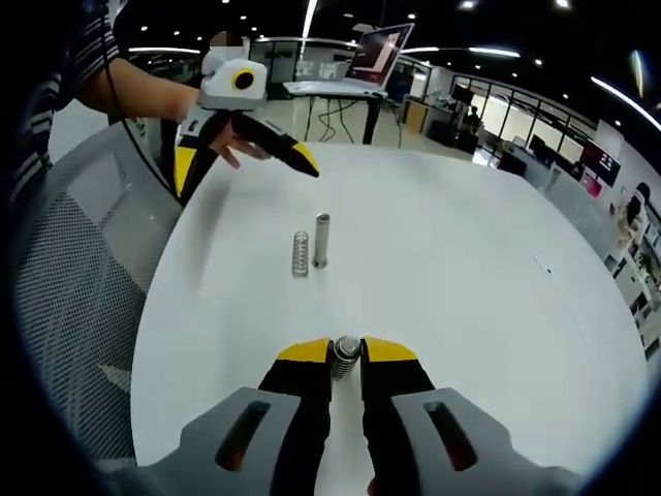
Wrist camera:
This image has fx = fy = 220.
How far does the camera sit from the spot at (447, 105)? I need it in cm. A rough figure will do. I'd estimate 371 cm.
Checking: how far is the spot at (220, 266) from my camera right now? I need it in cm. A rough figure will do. The spot at (220, 266) sits about 20 cm away.
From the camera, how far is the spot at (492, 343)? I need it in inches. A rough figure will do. Close to 7 in.
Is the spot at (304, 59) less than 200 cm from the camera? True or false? False.
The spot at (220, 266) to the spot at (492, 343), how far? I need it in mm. About 292 mm.
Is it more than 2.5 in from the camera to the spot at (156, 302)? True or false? True.
